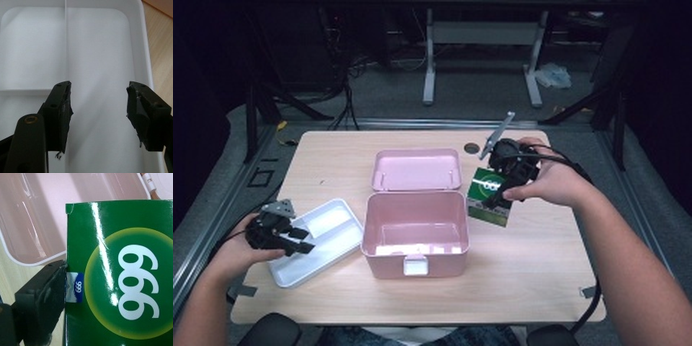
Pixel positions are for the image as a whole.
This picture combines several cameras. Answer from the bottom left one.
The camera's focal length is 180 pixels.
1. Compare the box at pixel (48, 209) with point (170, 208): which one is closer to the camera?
Point (170, 208).
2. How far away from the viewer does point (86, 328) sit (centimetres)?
~8.6 cm.
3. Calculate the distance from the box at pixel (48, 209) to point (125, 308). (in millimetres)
~276 mm.
